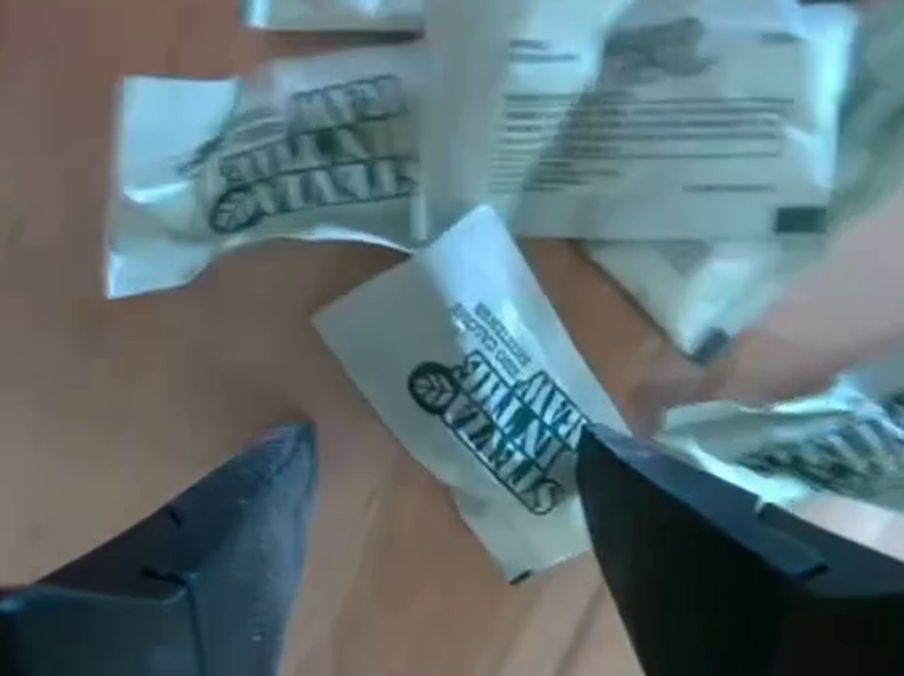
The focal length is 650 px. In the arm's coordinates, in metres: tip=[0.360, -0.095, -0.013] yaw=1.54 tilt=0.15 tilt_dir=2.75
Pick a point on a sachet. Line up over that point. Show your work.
Sachet: at (495, 433)
Where the gripper would land: (452, 447)
Gap right in the image ≈ 0.007 m
Gap up in the image ≈ 0.004 m
Image right, in the arm's axes = (cos(yaw), sin(yaw)) = (cos(1.54), sin(1.54)) = (0.031, 1.000)
Image up, in the arm's axes = (-sin(yaw), cos(yaw)) = (-1.000, 0.031)
Move = gap right × image right + gap up × image up = 0.007 × (0.031, 1.000) + 0.004 × (-1.000, 0.031) = (-0.004, 0.007) m
Target = tip + move = (0.360, -0.095) + (-0.004, 0.007) = (0.356, -0.088) m
Distance to move = √((-0.004)² + 0.007²) = 0.008 m
Lined up before the move (within 0.02 m)? 0.008 < 0.02, so yes
